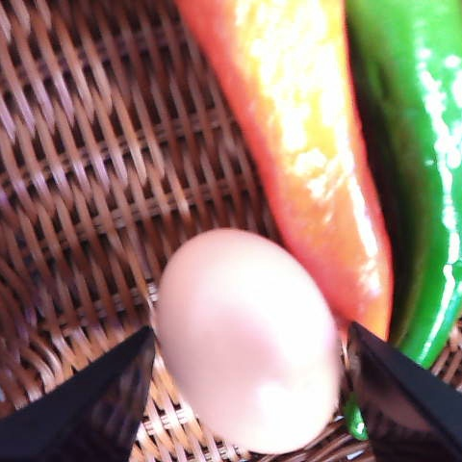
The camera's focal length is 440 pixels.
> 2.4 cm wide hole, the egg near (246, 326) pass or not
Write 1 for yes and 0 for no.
0
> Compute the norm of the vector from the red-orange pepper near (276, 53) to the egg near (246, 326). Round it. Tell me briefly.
Close to 6 cm.
